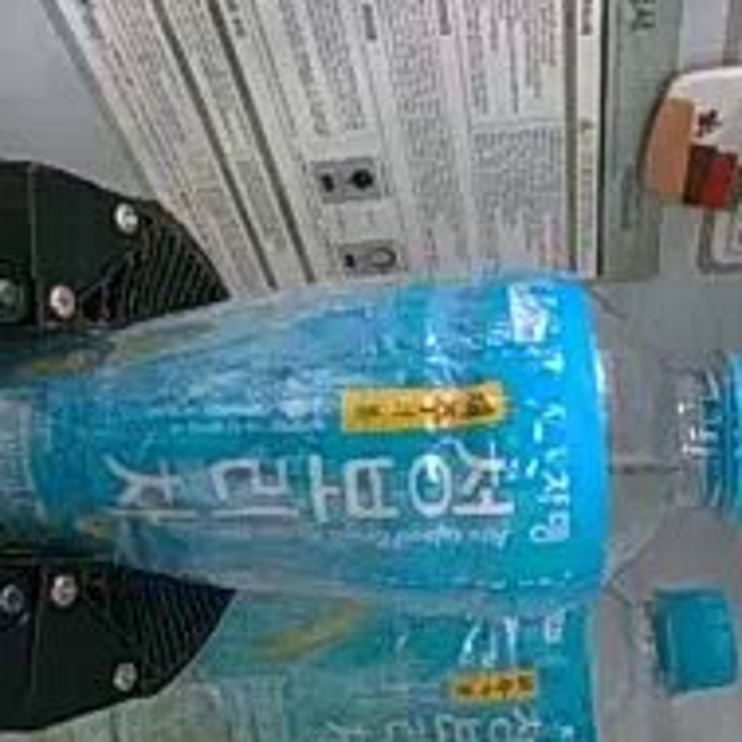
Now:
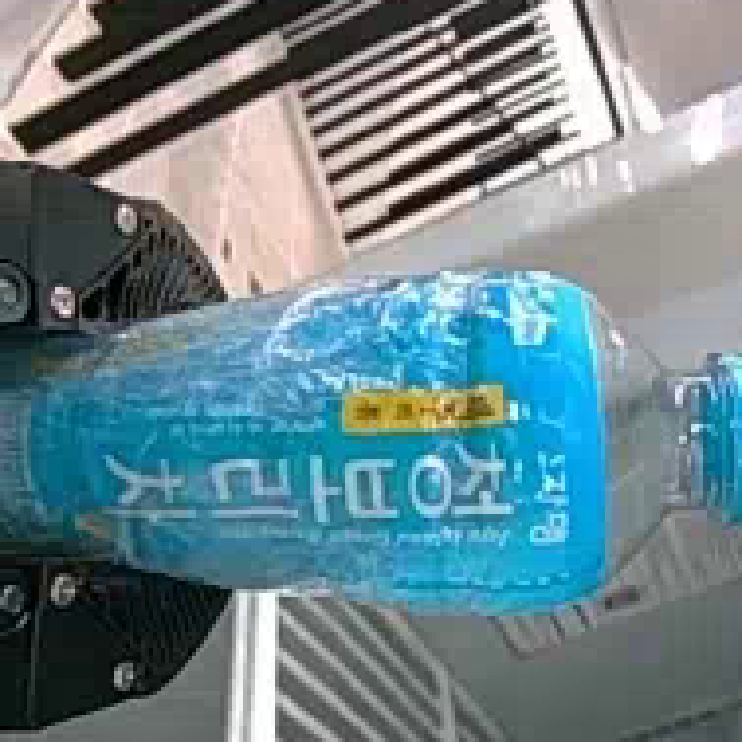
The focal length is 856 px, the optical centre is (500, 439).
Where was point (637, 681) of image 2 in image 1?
hidden
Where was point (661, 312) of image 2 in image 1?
out of view
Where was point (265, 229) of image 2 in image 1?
out of view
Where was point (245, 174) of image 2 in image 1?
out of view
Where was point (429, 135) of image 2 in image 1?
out of view
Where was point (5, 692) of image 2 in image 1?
on the gripper
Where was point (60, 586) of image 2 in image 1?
on the gripper
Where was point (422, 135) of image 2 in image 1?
out of view
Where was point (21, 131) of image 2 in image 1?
out of view
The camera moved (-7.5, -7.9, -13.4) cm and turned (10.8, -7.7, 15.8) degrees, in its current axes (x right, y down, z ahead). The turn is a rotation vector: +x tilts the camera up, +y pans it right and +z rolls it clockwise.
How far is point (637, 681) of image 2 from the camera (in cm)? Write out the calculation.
Same point in image 1: hidden, so can't triangulate
Estimated depth ≈ 49.9 cm
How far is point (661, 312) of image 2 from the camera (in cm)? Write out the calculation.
Same point in image 1: out of view, so can't triangulate
Estimated depth ≈ 32.0 cm
